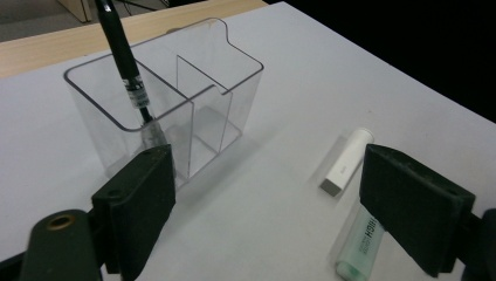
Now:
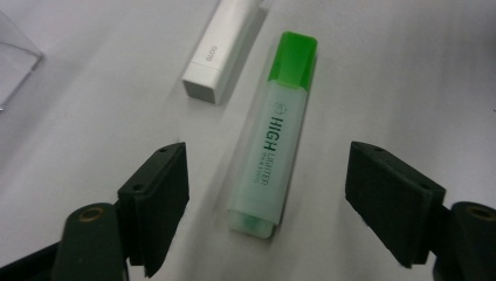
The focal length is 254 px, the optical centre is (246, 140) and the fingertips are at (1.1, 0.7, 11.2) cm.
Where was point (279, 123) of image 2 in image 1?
[374, 222]
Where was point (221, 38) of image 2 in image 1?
[349, 162]
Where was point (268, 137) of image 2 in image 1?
[368, 228]
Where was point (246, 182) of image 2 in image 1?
[353, 249]
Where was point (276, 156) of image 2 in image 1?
[371, 241]
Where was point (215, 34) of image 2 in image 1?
[346, 159]
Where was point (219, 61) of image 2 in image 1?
[347, 175]
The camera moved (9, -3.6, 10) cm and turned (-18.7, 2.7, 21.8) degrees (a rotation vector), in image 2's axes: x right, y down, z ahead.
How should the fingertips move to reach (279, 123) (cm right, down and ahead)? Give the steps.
Match in image 1: (374, 222)
Lens distortion: small
Corrected for the turn = (374, 222) rotated by (18.7, -2.7, -21.8) degrees = (362, 89)
Disparity in x = 362 - 279 = 83 px
Pixels from centre = 362 - 246 = 116 px
Depth = (focal length * move right - pixels from centre * move ahead) / disparity = (254 * 9 - 116 * 10) / 83 = (2286 - 1160) / 83 = 1126 / 83 = 13.6 cm
Right of the camera = (x - centre x) * depth / focal length = (279 - 246) * 13.6 / 254 = 1.8 cm
Down from the camera = (y - centre y) * depth / focal length = (123 - 140) * 13.6 / 254 = -0.9 cm
Offset = (right, down, depth) - fingertips = (1.8, -0.9, 13.6) - (1.1, 0.7, 11.2) = (0.7, -1.6, 2.4) cm
Would closing now pinch that exact spot? no
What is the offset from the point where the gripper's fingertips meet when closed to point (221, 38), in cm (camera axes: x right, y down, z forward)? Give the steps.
Match in image 1: (349, 162)
Lens distortion: small
Corrected for the turn = (349, 162) rotated by (18.7, -2.7, -21.8) degrees = (325, 41)
Disparity in x = 325 - 221 = 104 px
Pixels from centre = 325 - 246 = 79 px
Depth = (focal length * move right - pixels from centre * move ahead) / disparity = (254 * 9 - 79 * 10) / 104 = (2286 - 790) / 104 = 1496 / 104 = 14.4 cm
Right of the camera = (x - centre x) * depth / focal length = (221 - 246) * 14.4 / 254 = -1.4 cm
Down from the camera = (y - centre y) * depth / focal length = (38 - 140) * 14.4 / 254 = -5.8 cm
Offset = (right, down, depth) - fingertips = (-1.4, -5.8, 14.4) - (1.1, 0.7, 11.2) = (-2.5, -6.5, 3.2) cm
Would closing now pinch that exact spot? no
